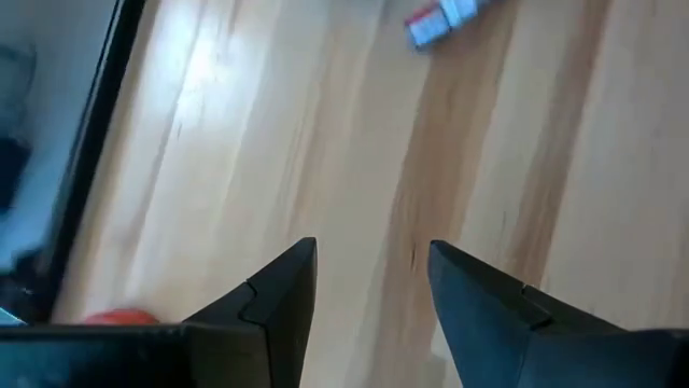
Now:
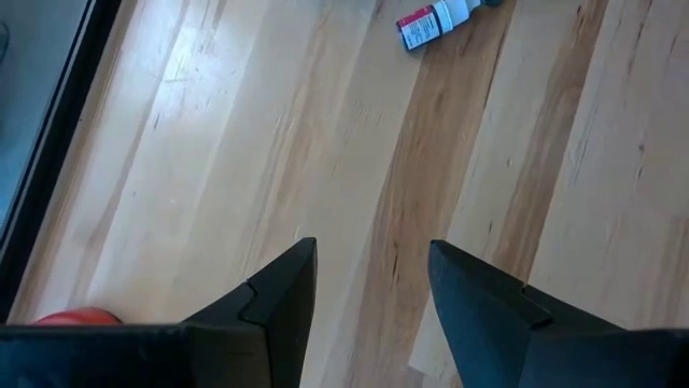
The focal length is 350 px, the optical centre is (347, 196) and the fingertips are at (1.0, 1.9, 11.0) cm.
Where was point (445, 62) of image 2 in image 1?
[454, 58]
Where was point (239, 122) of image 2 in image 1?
[257, 127]
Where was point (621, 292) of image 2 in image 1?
[639, 279]
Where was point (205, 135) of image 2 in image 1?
[225, 141]
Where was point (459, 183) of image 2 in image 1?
[472, 177]
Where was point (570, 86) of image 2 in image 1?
[579, 75]
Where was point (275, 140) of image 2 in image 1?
[292, 143]
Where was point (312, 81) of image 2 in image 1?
[325, 83]
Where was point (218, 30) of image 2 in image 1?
[232, 39]
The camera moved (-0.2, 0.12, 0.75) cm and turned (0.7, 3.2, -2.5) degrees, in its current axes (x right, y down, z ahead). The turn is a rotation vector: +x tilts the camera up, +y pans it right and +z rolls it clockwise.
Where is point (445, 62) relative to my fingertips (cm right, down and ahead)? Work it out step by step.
Same point in image 1: (454, 58)
Lens distortion: small
Without the rotation = (454, 58) rotated by (-0.7, -3.2, 2.5) degrees = (438, 69)
Disparity in x = 438 - 445 = -7 px, too small to triangulate
Estimated depth ≈ 20.7 cm
Right of the camera = (x - centre x) * depth / focal length = (445 - 347) * 20.7 / 350 = 5.8 cm
Down from the camera = (y - centre y) * depth / focal length = (62 - 196) * 20.7 / 350 = -7.9 cm
From the fingertips = (right, down, depth) - fingertips = (5.8, -7.9, 20.7) - (1.0, 1.9, 11.0) = (4.8, -9.8, 9.7) cm
Is that point where the fingertips would close? no
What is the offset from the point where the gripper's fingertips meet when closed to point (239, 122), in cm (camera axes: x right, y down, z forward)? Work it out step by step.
Same point in image 1: (257, 127)
Lens distortion: small
Without the rotation = (257, 127) rotated by (-0.7, -3.2, 2.5) degrees = (239, 126)
Disparity in y = 126 - 122 = 4 px, too small to triangulate
Estimated depth ≈ 26.0 cm
Right of the camera = (x - centre x) * depth / focal length = (239 - 347) * 26.0 / 350 = -8.0 cm
Down from the camera = (y - centre y) * depth / focal length = (122 - 196) * 26.0 / 350 = -5.5 cm
From the fingertips = (right, down, depth) - fingertips = (-8.0, -5.5, 26.0) - (1.0, 1.9, 11.0) = (-9.0, -7.4, 15.0) cm
Is that point where the fingertips would close? no
